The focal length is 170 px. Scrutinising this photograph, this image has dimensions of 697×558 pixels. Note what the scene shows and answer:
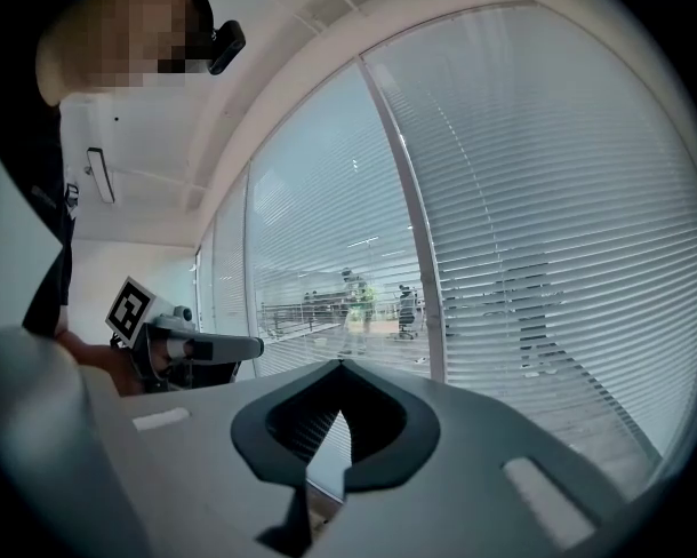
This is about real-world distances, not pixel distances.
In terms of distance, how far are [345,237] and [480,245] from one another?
0.417m

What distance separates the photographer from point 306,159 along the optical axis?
0.749 m

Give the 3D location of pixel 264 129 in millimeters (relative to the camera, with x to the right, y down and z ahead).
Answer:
(-696, -1243, 1086)

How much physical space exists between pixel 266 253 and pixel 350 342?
707mm

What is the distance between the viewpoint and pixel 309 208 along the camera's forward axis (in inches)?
28.43

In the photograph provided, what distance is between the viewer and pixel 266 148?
1.042 meters

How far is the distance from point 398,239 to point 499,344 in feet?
1.263

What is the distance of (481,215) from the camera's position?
1.160 ft

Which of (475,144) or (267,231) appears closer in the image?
(475,144)

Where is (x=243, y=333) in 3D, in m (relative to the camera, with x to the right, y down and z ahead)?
(-0.764, 0.398, 1.122)

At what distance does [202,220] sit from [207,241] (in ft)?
2.805

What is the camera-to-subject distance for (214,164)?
6.833 ft

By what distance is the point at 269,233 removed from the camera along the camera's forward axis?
933 mm

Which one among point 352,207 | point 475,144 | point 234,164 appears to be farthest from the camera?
point 234,164

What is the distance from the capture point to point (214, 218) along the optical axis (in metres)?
1.832

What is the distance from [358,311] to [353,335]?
88 millimetres

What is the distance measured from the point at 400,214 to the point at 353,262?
0.217m

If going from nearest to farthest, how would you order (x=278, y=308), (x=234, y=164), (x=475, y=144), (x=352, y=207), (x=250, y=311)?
(x=475, y=144)
(x=352, y=207)
(x=278, y=308)
(x=250, y=311)
(x=234, y=164)

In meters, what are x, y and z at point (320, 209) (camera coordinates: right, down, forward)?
(-0.115, -0.286, 0.681)

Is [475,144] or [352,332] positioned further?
[352,332]

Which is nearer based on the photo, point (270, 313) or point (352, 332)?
point (352, 332)

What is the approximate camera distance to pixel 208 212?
2.133 meters

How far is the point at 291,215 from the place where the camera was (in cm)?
79.8
